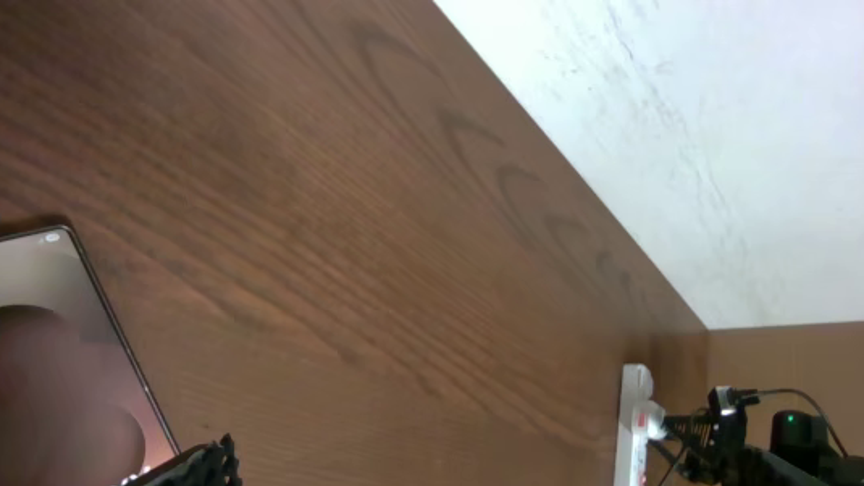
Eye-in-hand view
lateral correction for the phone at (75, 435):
left
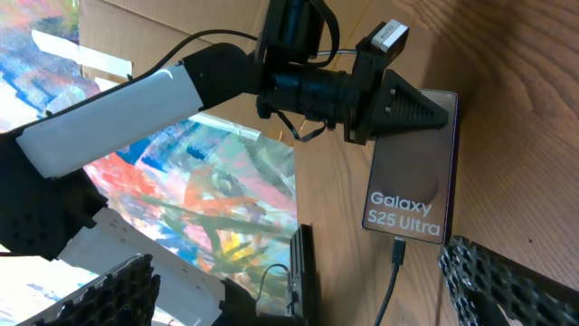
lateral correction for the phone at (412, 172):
right
